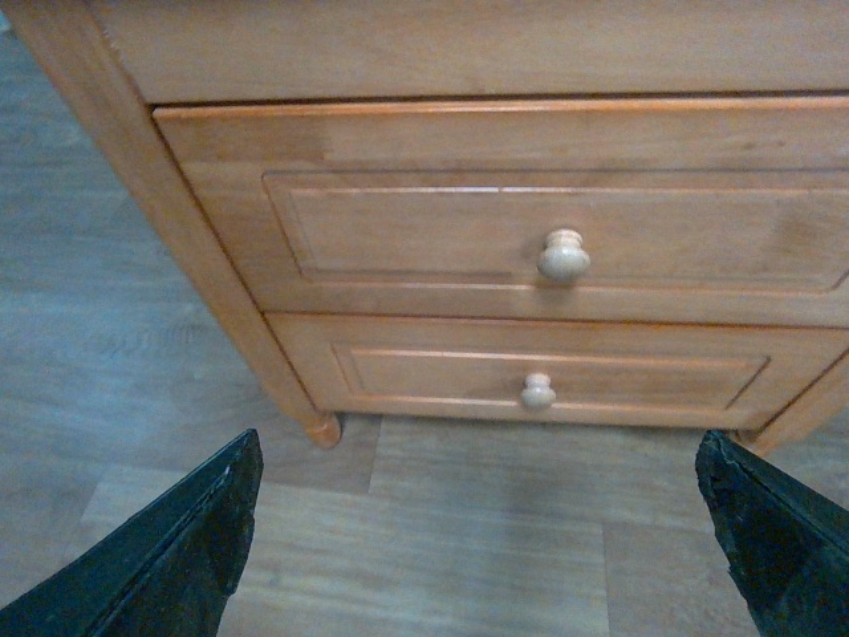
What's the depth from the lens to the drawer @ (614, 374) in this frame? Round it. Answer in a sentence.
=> The depth is 37 cm.
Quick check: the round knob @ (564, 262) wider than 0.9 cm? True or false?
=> True
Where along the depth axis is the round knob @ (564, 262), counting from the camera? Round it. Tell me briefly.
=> Approximately 25 cm.
